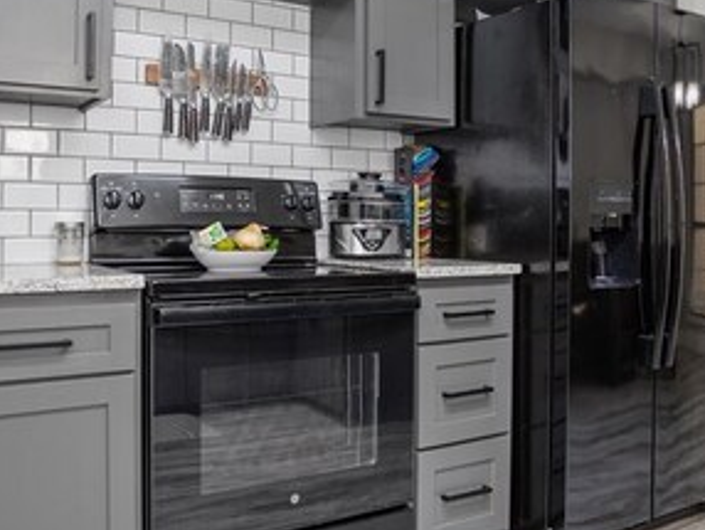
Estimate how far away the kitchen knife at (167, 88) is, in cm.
271.1
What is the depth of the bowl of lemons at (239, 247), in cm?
241.4
